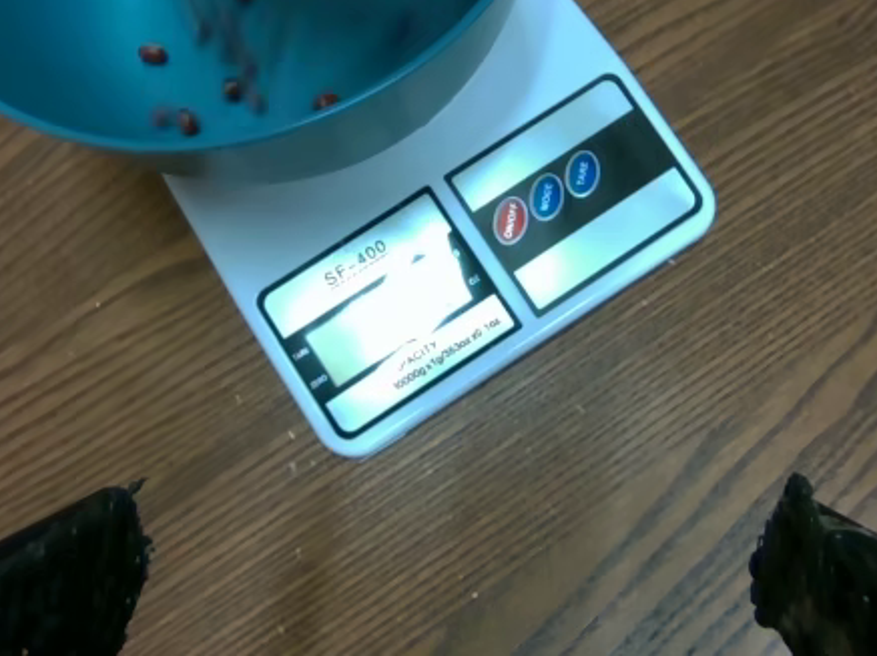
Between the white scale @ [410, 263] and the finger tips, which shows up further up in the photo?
the white scale @ [410, 263]
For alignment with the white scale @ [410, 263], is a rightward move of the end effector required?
no
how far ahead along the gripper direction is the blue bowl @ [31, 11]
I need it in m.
0.133 metres
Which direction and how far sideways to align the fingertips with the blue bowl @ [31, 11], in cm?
left 12.5 centimetres
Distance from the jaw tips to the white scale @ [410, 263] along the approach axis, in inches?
4.9 inches
